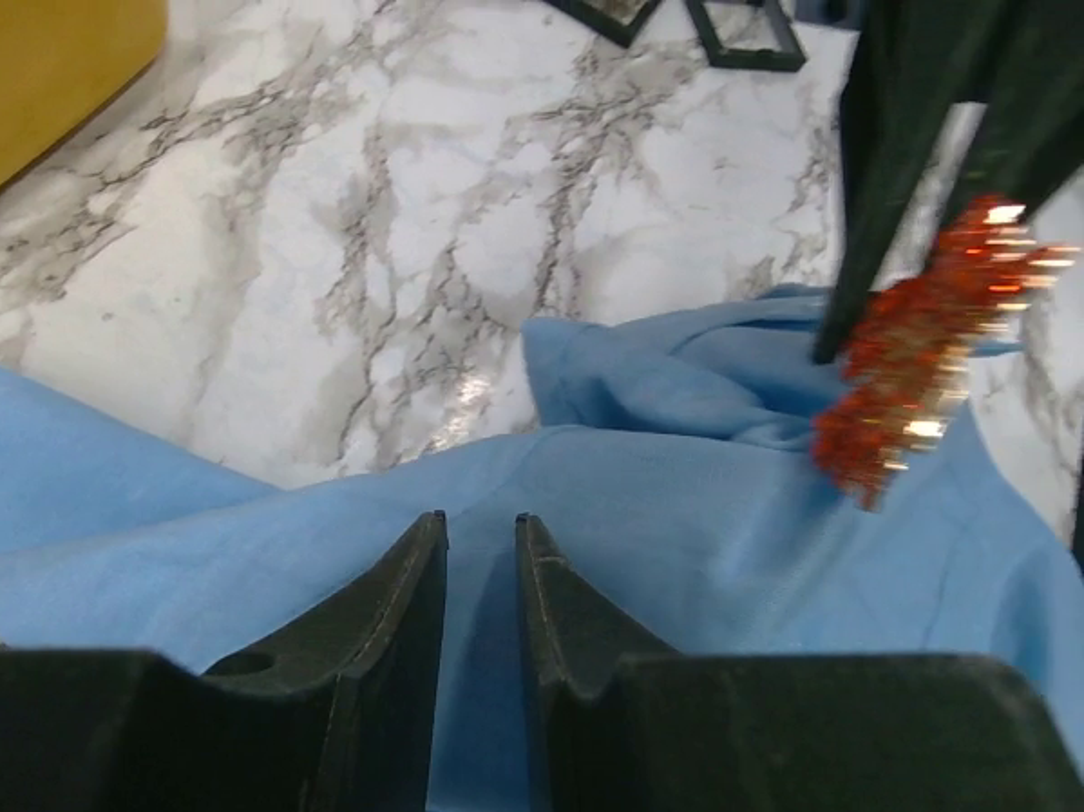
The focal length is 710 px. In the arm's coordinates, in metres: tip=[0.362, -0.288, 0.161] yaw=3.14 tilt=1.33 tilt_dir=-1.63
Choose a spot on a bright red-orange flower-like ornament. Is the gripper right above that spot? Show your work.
Bright red-orange flower-like ornament: at (909, 351)
Going straight down, the gripper lands at: (476, 537)
Gap right in the picture ≈ 0.050 m
Gap up in the picture ≈ 0.008 m
Picture right, in the arm's axes = (cos(yaw), sin(yaw)) = (cos(3.14), sin(3.14)) = (-1.000, 0.002)
Picture up, in the arm's axes = (-sin(yaw), cos(yaw)) = (-0.002, -1.000)
Move = gap right * picture right + gap up * picture up = 0.050 * (-1.000, 0.002) + 0.008 * (-0.002, -1.000) = (-0.050, -0.008) m
Target = tip + move = (0.362, -0.288) + (-0.050, -0.008) = (0.312, -0.296) m
Distance to move = sqrt((-0.050)^2 + (-0.008)^2) = 0.051 m
Lined up (within 0.02 m)? 0.051 >= 0.02, so no
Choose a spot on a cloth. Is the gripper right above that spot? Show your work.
Cloth: at (136, 565)
Going straight down, the gripper lands at: (476, 537)
Gap right in the picture ≈ -0.075 m
Gap up in the picture ≈ -0.002 m
Picture right, in the arm's axes = (cos(yaw), sin(yaw)) = (cos(3.14), sin(3.14)) = (-1.000, 0.002)
Picture up, in the arm's axes = (-sin(yaw), cos(yaw)) = (-0.002, -1.000)
Move = gap right * picture right + gap up * picture up = -0.075 * (-1.000, 0.002) + (-0.002) * (-0.002, -1.000) = (0.075, 0.002) m
Target = tip + move = (0.362, -0.288) + (0.075, 0.002) = (0.437, -0.286) m
Distance to move = sqrt(0.075^2 + 0.002^2) = 0.075 m
Lined up (within 0.02 m)? 0.075 >= 0.02, so no
